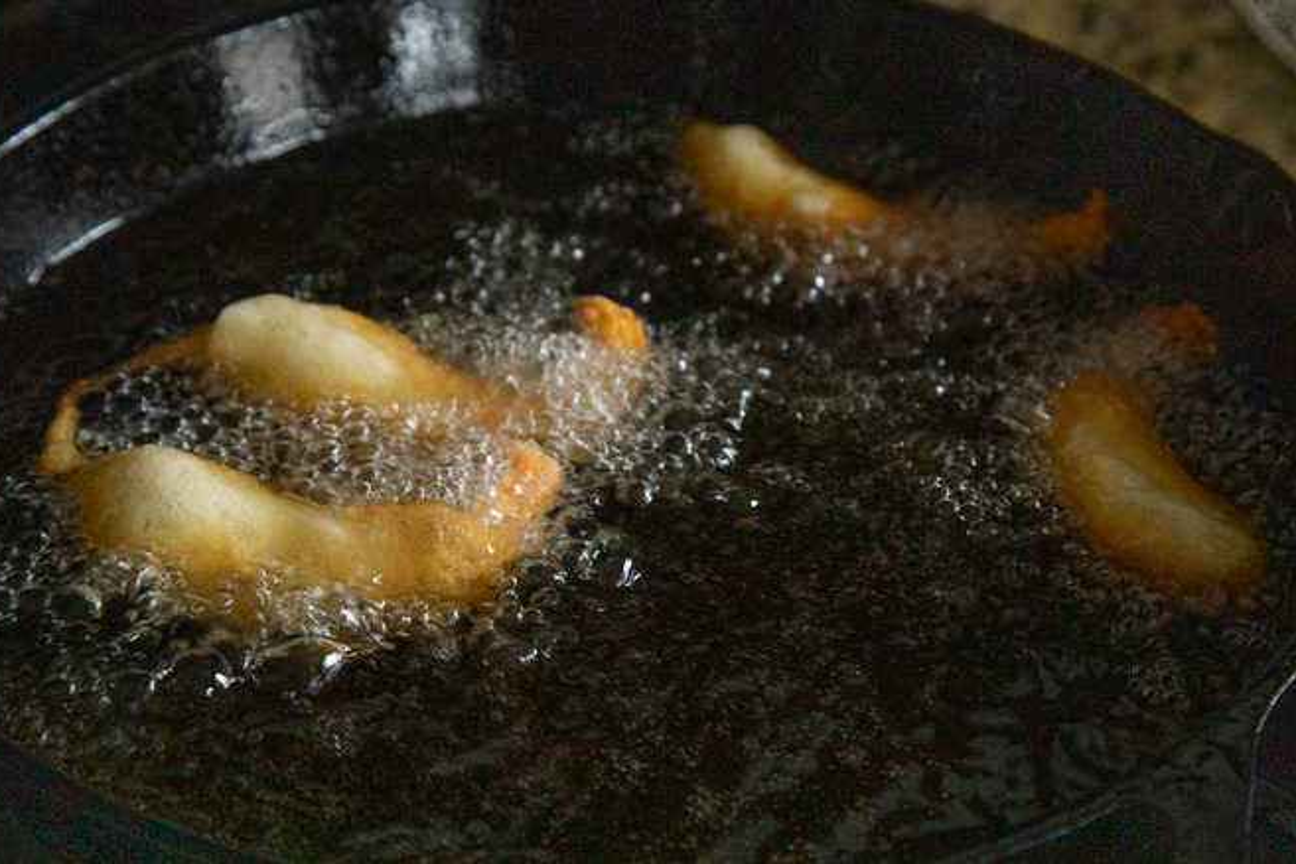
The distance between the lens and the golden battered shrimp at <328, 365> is 40.0 cm.
